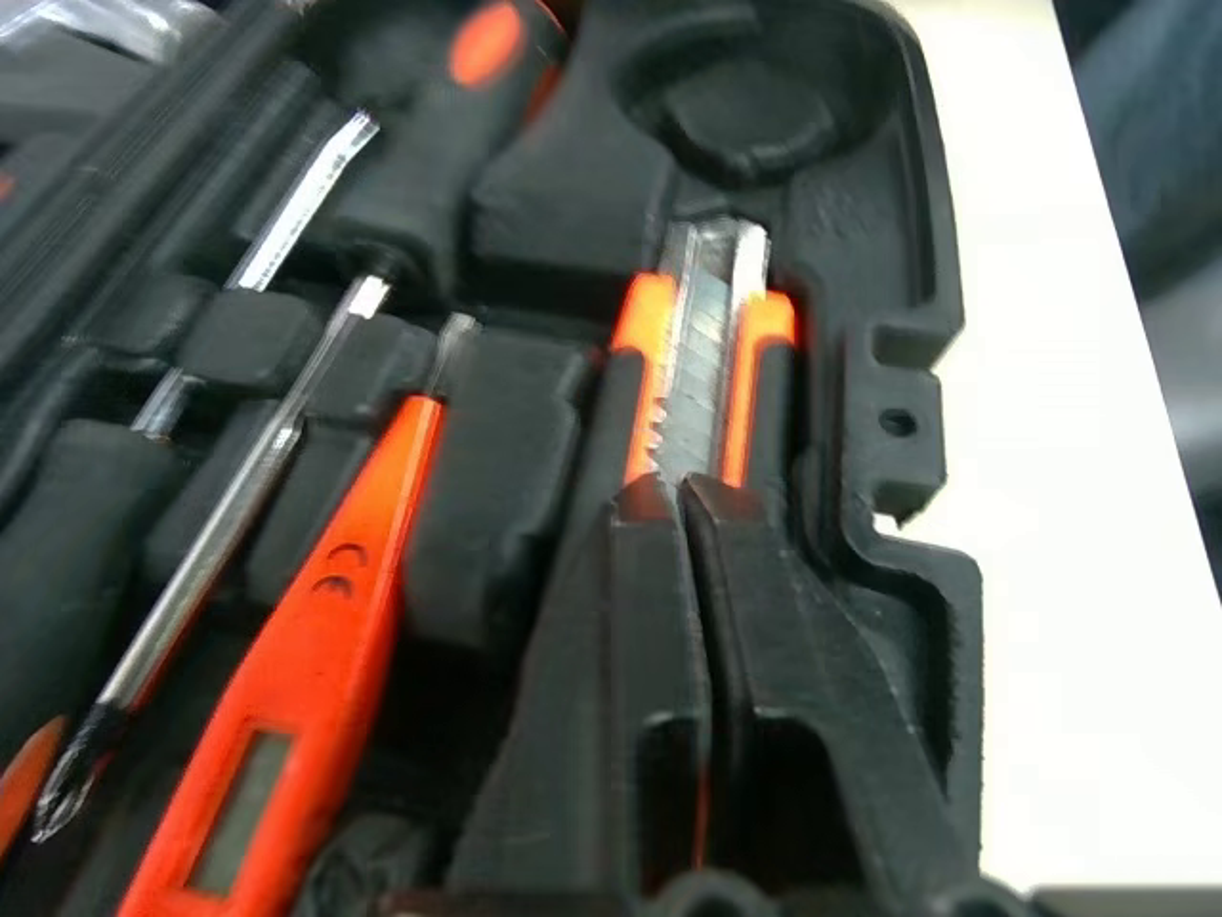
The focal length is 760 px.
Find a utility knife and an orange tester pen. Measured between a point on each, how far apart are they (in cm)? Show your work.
Utility knife: at (697, 363), depth ≈ 11.8 cm
Orange tester pen: at (304, 715), depth ≈ 8.2 cm
Offset in the image plane ≈ 6.4 cm
Depth offset = 11.8 - 8.2 = 3.6 cm
Straight-line distance = sqrt(offset in the image plane^2 + depth offset^2) = sqrt(6.4^2 + 3.6^2) = 7.3 cm
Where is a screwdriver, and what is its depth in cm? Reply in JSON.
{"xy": [249, 516], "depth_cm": 10.2}
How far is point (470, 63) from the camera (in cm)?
15.9
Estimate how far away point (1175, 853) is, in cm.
9.1
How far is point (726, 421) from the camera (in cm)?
11.2
